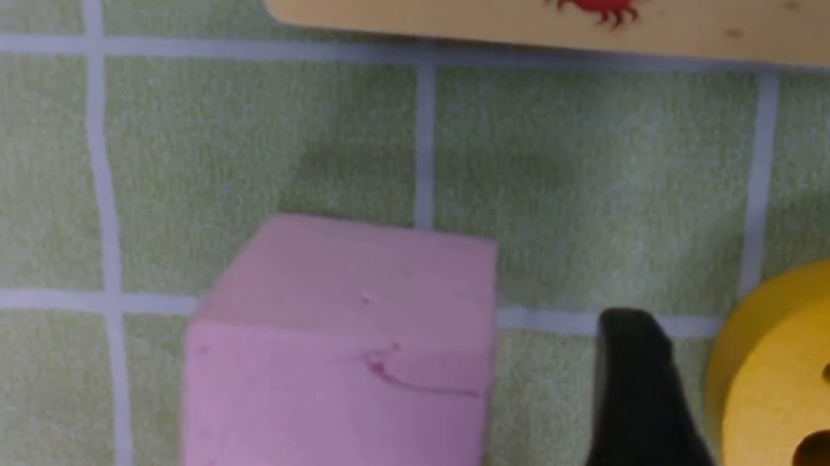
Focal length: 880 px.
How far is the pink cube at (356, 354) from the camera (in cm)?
9.8
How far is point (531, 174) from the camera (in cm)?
13.0
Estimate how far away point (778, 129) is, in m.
0.13
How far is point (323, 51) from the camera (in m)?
0.13
